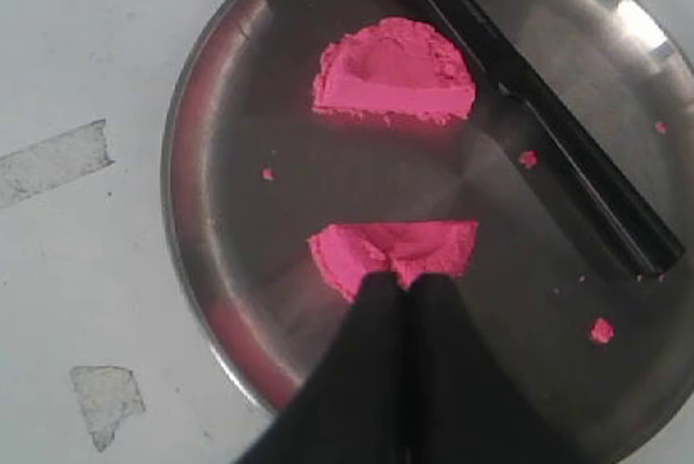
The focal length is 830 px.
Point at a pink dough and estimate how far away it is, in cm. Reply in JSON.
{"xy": [349, 252], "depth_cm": 32.4}
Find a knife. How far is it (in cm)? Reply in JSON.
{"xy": [640, 238], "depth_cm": 37.4}
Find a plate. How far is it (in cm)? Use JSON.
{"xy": [261, 171], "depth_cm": 35.5}
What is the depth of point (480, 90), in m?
0.39
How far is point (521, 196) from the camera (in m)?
0.38
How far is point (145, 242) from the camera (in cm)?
33.5
